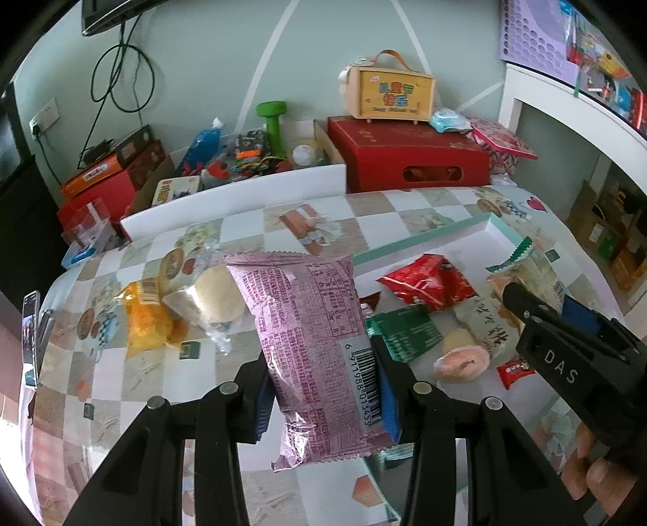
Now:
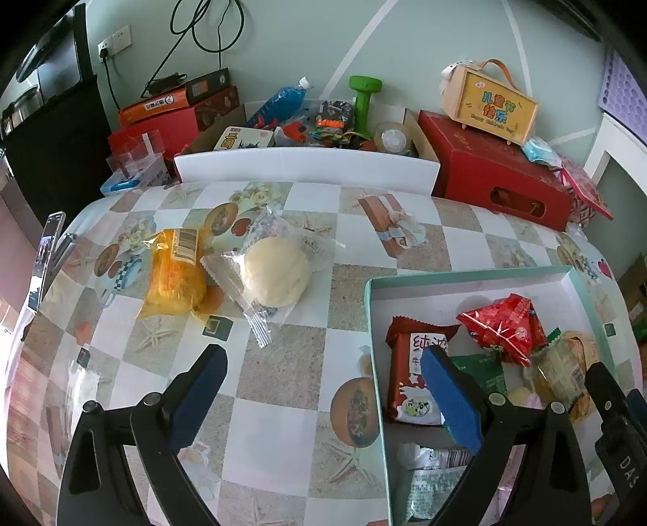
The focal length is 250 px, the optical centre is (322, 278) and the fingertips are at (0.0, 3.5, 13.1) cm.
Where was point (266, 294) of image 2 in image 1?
[218, 311]
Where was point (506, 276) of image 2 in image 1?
[420, 240]
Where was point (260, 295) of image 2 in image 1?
[213, 313]
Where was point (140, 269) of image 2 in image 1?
[117, 323]
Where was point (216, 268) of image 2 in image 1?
[176, 303]
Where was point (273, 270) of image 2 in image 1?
[219, 290]
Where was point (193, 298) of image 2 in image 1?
[165, 331]
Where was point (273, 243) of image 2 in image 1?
[215, 271]
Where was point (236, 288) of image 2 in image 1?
[195, 314]
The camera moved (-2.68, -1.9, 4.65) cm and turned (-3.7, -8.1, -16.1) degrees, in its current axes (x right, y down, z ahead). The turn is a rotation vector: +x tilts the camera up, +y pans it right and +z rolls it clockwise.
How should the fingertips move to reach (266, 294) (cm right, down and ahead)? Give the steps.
Same point in image 1: (218, 311)
Lens distortion: small
Corrected for the turn = (218, 311) rotated by (3.7, 8.1, 16.1) degrees = (255, 270)
Shift in y = 270 − 294 = -24 px
Pixels from centre = 270 − 278 = -8 px
Depth = (focal length × move down − pixels from centre × move ahead) / shift = (250 × (-1.9) − (-8) × 4.65) / (-24) = (-475 − (-37.2)) / (-24) = -437.8 / (-24) = 18.2 cm
Right of the camera = (x − centre x) × depth / focal length = (266 − 322) × 18.2 / 250 = -4.1 cm
Down from the camera = (y − centre y) × depth / focal length = (294 − 278) × 18.2 / 250 = 1.2 cm
Offset = (right, down, depth) − fingertips = (-4.1, 1.2, 18.2) − (0.0, 3.5, 13.1) = (-4.1, -2.3, 5.1) cm
Between the fingers? no
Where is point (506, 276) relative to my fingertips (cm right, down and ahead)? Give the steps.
Same point in image 1: (420, 240)
Lens distortion: too large to triangulate
Estimated depth ≈ 20.1 cm
Right of the camera ≈ 18.5 cm
Down from the camera ≈ -0.3 cm
Offset = (right, down, depth) − fingertips = (18.5, -0.3, 20.1) − (0.0, 3.5, 13.1) = (18.5, -3.8, 7.0) cm
Between the fingers? no
